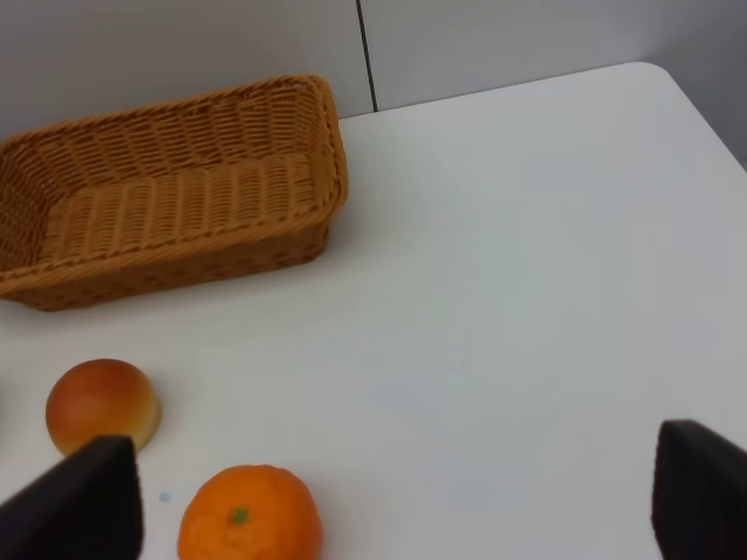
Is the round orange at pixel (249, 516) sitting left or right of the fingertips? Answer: left
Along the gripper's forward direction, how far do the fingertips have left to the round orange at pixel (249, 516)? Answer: about 0.176 m
